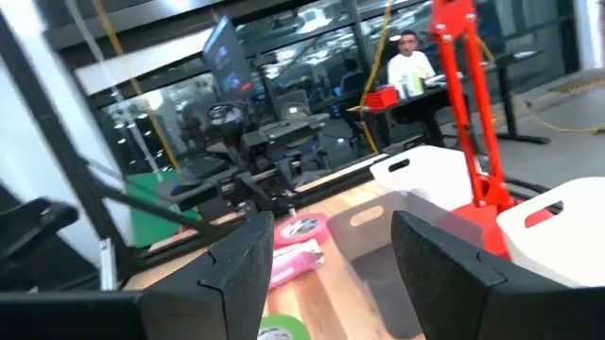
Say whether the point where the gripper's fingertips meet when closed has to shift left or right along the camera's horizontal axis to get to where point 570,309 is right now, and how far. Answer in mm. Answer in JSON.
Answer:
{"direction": "right", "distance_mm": 26}

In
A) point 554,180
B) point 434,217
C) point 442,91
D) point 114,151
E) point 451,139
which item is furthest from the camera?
point 451,139

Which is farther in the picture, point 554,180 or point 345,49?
point 345,49

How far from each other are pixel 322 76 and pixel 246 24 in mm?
984

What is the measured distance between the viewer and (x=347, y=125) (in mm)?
3586

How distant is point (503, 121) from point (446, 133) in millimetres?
713

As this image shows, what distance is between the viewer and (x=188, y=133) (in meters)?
3.301

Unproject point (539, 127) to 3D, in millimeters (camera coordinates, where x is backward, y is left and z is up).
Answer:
(-3081, -2347, 442)

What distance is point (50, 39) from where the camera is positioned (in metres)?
2.460

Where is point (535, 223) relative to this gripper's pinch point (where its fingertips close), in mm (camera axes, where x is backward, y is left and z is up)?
(-232, -245, -41)

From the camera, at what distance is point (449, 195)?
18.86 inches

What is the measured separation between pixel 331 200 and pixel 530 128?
10.577 ft

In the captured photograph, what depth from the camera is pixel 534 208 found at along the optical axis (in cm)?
33.5

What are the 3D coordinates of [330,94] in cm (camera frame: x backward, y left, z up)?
(-350.6, -24.9, 86.7)

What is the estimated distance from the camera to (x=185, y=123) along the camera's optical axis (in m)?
3.278

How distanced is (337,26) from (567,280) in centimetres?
358.6

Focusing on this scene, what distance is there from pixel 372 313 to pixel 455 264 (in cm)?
34.8

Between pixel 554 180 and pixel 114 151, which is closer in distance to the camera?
pixel 554 180

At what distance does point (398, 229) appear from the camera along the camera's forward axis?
99 millimetres

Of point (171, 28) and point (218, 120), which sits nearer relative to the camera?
point (218, 120)

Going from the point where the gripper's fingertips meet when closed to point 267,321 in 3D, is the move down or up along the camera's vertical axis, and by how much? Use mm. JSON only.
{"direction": "down", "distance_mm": 174}

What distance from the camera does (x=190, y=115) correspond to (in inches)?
129.11

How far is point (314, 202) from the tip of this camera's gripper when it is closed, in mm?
690

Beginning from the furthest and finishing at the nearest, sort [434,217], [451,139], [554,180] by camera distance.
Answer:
1. [451,139]
2. [554,180]
3. [434,217]

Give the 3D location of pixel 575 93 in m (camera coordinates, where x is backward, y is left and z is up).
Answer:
(-3.686, -3.247, 0.933)

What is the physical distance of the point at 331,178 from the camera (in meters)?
0.918

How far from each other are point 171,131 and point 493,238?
339.3 centimetres
